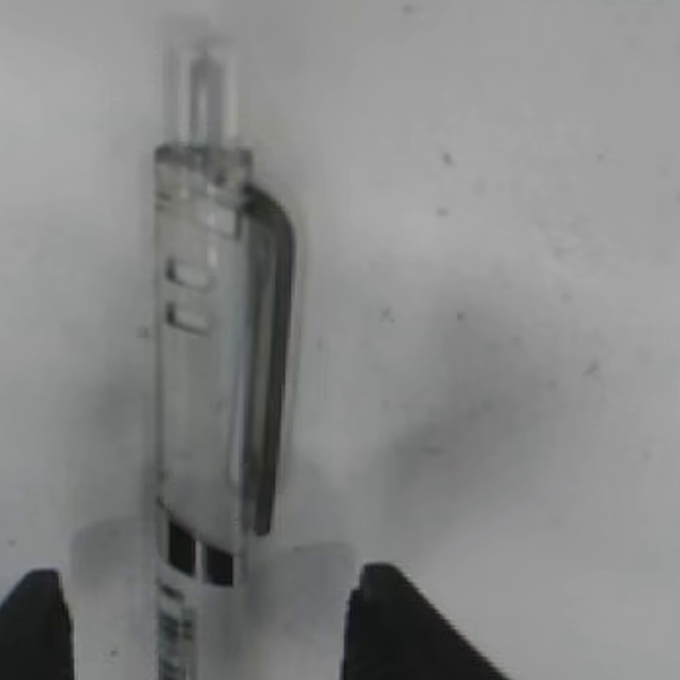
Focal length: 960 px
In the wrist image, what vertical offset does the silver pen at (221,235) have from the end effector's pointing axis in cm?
up 4.6
